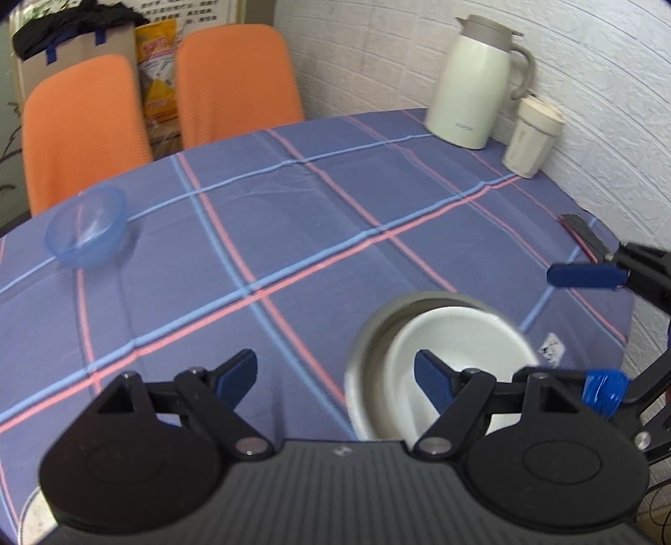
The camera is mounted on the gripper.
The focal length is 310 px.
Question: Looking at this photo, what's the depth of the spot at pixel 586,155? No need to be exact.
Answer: around 42 centimeters

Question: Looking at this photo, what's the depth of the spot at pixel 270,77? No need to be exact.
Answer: around 76 centimeters

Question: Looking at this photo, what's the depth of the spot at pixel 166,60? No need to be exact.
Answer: around 76 centimeters

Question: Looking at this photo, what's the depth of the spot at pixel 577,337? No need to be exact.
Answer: around 27 centimeters

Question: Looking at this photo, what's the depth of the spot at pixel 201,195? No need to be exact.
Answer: around 32 centimeters

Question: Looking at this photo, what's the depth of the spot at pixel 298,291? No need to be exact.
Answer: around 26 centimeters

